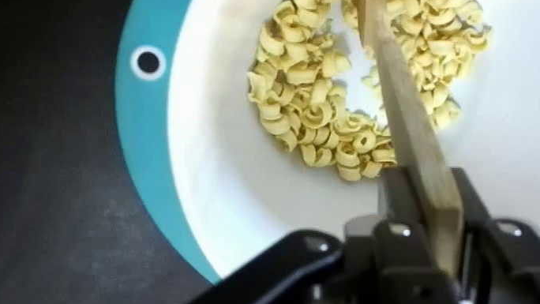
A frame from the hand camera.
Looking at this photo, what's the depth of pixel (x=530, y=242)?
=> 121 mm
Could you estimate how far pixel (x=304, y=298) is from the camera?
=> 116 mm
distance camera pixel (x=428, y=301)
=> 94 mm
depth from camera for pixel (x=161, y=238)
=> 468 mm
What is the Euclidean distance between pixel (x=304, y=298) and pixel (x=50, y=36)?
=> 356 mm
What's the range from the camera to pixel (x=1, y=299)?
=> 458 mm
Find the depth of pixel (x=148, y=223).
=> 462 mm
